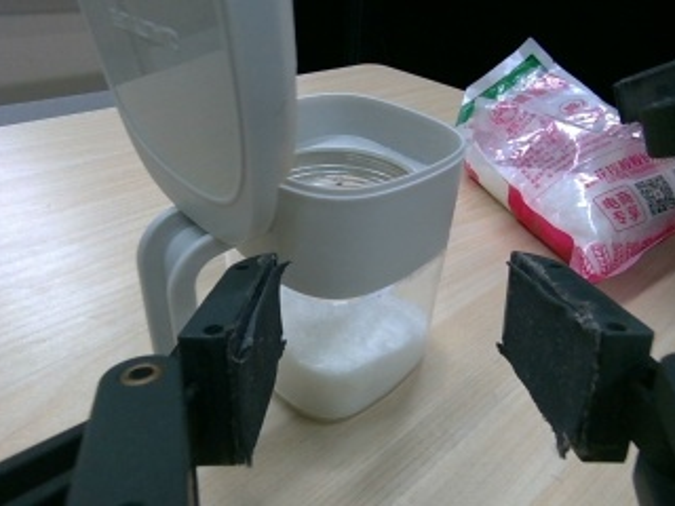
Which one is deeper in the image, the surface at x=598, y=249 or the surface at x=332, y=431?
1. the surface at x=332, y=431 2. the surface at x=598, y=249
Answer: 2
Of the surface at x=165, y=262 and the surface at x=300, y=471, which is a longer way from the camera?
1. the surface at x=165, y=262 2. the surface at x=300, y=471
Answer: 2
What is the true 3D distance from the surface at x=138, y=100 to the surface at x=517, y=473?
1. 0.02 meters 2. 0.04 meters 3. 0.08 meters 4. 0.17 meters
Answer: 4
